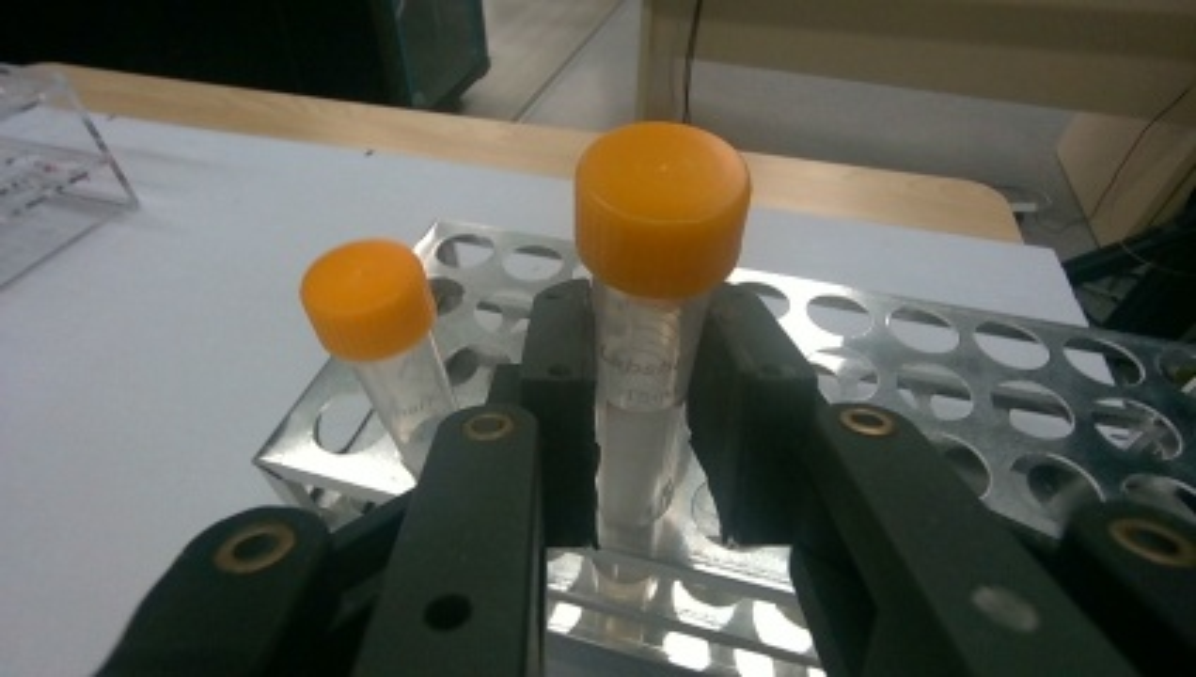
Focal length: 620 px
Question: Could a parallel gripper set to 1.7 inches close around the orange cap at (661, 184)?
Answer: Yes

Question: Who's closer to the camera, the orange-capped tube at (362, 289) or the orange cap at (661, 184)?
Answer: orange cap

